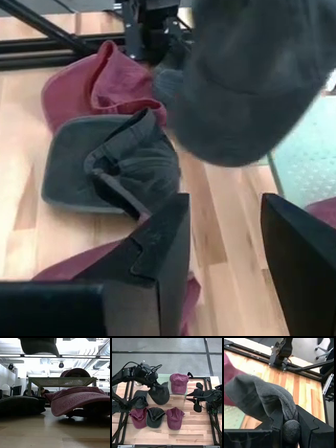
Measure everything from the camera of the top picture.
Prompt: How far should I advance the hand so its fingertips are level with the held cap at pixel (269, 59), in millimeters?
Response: 148 mm

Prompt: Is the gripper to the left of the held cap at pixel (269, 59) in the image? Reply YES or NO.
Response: YES

